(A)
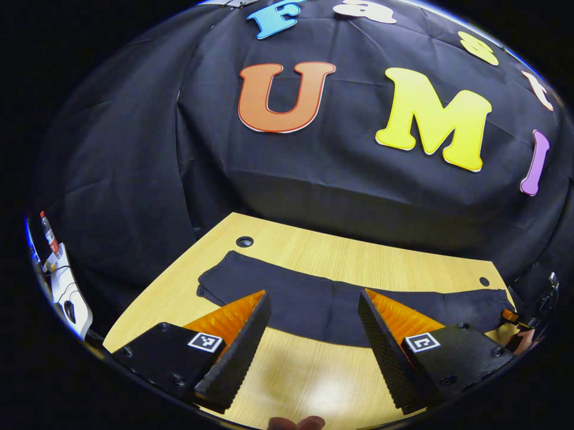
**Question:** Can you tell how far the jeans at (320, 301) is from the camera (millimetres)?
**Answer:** 356 millimetres

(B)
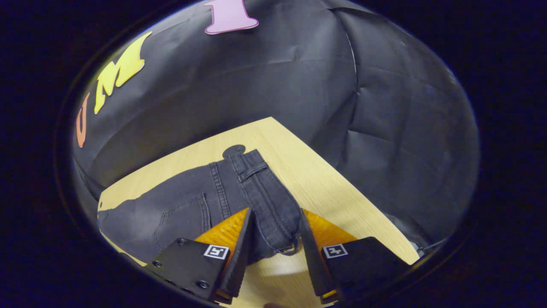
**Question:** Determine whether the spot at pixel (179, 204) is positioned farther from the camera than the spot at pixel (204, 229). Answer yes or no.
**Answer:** yes

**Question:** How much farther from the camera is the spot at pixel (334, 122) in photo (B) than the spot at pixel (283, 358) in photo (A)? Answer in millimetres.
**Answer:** 277 millimetres

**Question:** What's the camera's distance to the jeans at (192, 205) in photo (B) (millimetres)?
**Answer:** 155 millimetres

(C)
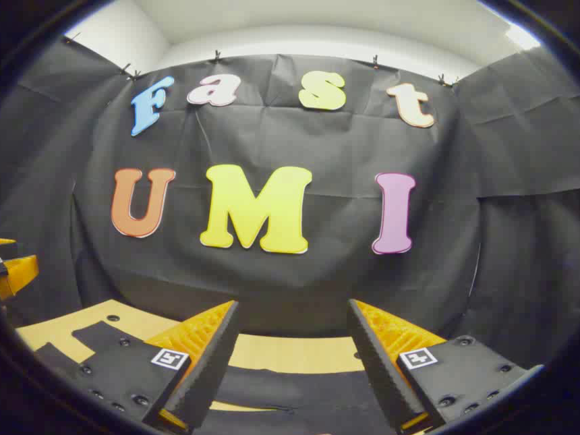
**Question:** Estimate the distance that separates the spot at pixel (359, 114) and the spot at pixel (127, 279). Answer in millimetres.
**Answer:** 1244 millimetres

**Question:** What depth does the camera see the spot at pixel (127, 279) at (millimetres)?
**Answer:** 679 millimetres

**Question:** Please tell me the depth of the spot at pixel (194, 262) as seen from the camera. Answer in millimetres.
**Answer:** 693 millimetres

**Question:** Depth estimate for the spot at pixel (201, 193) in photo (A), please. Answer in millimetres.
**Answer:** 752 millimetres

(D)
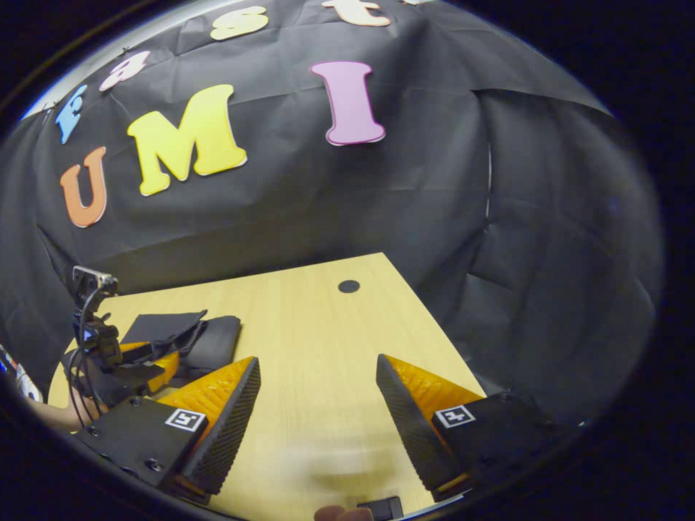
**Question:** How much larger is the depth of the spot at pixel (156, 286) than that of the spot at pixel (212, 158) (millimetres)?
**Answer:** 134 millimetres

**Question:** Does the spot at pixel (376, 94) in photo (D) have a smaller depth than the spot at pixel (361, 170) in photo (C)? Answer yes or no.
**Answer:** yes

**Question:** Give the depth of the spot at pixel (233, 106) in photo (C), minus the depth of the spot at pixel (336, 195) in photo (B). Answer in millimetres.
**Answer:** 611 millimetres

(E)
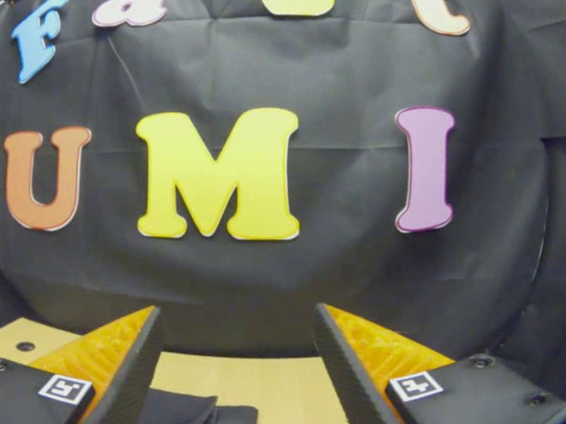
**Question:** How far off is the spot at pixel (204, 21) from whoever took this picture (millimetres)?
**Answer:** 619 millimetres

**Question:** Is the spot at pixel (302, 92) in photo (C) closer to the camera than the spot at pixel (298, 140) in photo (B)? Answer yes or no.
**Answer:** no

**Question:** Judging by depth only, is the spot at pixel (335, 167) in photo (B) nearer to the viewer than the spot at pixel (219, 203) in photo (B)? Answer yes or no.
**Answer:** no

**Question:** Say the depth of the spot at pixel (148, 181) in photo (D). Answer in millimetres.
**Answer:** 459 millimetres

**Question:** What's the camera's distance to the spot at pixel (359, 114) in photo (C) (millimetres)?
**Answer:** 779 millimetres

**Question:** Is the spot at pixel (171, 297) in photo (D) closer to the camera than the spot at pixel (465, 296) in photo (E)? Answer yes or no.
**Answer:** yes

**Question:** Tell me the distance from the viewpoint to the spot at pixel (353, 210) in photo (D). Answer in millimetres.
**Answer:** 664 millimetres

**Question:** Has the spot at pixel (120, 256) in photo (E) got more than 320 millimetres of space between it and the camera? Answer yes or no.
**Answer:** yes

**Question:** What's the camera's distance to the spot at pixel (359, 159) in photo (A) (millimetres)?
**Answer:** 477 millimetres

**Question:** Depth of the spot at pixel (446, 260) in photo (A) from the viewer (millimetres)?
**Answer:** 472 millimetres

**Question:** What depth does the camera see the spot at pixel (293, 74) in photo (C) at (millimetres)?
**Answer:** 798 millimetres

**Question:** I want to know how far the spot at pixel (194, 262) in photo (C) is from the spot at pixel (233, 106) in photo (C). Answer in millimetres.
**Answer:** 701 millimetres

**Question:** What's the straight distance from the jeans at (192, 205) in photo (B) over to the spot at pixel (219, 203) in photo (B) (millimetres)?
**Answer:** 46 millimetres

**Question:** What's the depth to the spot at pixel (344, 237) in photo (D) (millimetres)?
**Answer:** 707 millimetres

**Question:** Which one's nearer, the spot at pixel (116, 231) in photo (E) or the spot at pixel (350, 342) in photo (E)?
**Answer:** the spot at pixel (350, 342) in photo (E)

